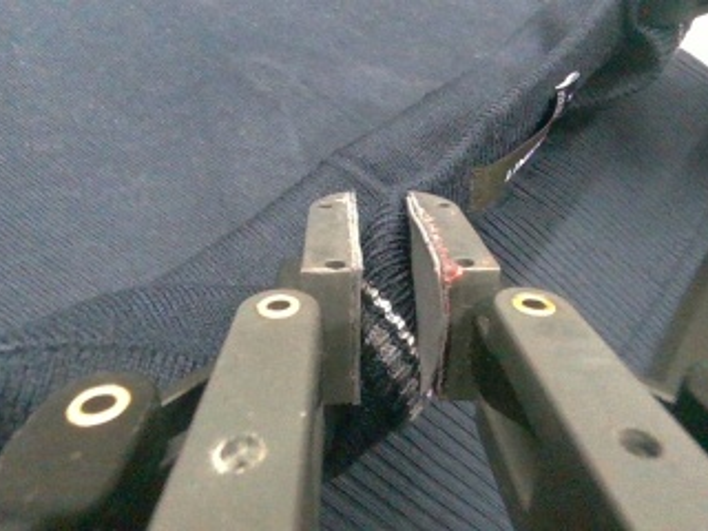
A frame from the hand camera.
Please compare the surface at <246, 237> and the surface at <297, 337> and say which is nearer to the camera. The surface at <297, 337>
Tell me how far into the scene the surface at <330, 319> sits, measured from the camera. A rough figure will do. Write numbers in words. Nine centimetres
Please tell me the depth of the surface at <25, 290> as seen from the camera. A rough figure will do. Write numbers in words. Fourteen centimetres
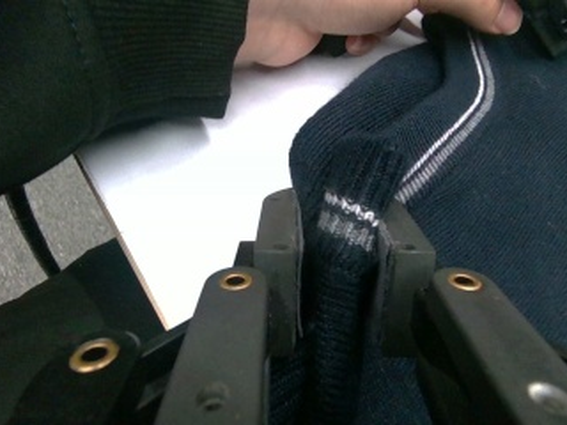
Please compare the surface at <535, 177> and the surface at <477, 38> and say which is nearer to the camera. The surface at <535, 177>
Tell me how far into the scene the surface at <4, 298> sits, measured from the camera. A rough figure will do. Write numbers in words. Eighty centimetres
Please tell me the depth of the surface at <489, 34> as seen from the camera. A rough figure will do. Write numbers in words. Twenty centimetres
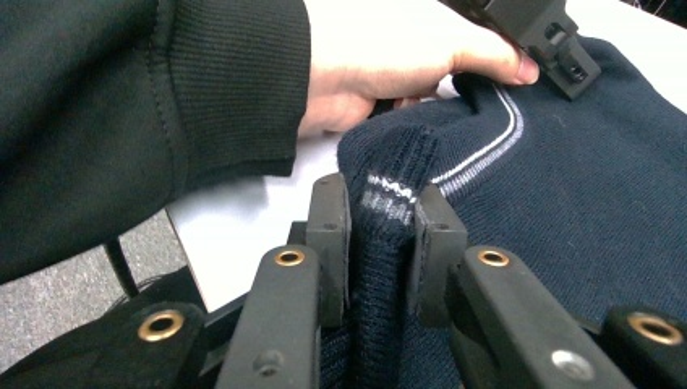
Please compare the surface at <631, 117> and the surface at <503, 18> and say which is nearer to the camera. The surface at <503, 18>
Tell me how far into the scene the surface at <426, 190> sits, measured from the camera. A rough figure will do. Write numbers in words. Ten centimetres
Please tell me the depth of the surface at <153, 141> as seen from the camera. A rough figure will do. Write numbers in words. Thirteen centimetres
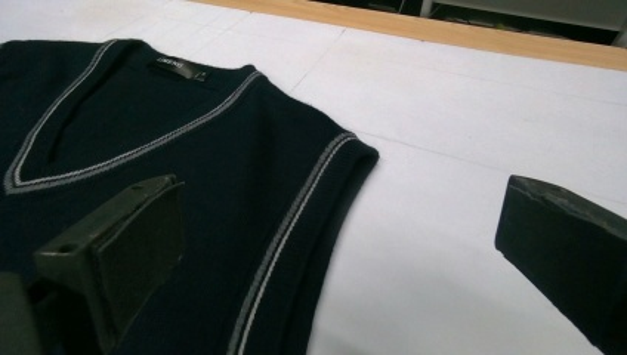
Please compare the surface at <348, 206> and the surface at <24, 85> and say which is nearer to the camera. The surface at <348, 206>
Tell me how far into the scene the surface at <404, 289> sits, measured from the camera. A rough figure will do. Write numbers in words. Sixteen centimetres
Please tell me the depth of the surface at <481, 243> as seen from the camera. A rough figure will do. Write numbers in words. Seventeen centimetres
